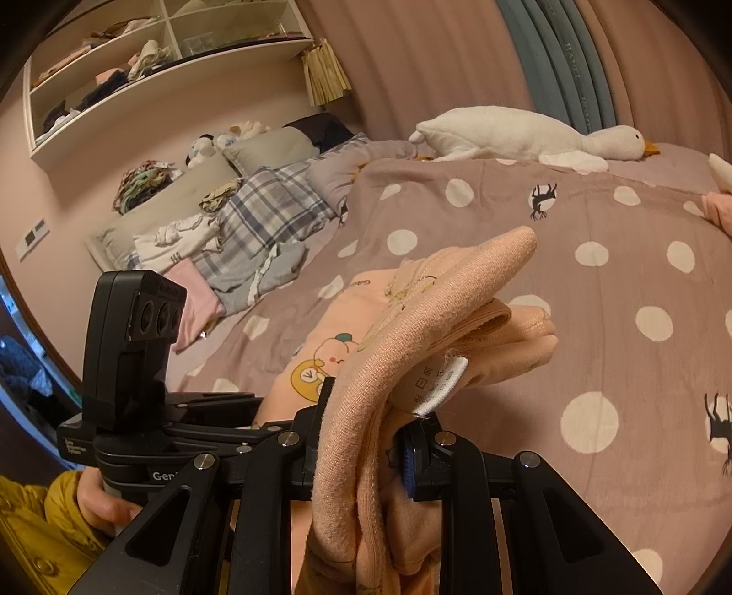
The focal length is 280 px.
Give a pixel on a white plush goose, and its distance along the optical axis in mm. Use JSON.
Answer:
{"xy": [526, 133], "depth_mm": 536}

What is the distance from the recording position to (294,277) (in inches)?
27.07

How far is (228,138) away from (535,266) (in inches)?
52.74

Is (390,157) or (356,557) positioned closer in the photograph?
(356,557)

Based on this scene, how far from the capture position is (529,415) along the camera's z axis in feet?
0.75

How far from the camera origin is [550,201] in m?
0.46

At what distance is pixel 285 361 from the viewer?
43.2cm

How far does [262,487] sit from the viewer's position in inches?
2.42

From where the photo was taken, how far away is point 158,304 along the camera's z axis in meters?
0.11

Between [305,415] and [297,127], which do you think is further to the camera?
[297,127]

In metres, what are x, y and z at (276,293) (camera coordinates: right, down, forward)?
(-0.207, -0.061, 0.639)

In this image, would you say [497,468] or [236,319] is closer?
[497,468]

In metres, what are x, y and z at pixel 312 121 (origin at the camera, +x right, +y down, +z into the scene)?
(-0.273, -1.009, 1.187)

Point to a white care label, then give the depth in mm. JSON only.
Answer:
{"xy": [442, 385], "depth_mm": 86}

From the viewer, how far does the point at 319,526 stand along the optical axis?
0.07 metres

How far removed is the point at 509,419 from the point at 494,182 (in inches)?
20.97

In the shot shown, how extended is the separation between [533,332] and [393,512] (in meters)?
0.10

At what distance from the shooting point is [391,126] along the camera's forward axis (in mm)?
1265

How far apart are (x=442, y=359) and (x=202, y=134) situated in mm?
1485
